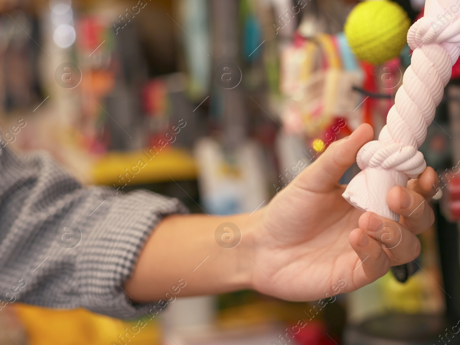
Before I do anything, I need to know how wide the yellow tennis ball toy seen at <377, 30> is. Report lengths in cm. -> 5.5
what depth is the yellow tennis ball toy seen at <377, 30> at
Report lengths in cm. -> 58.3
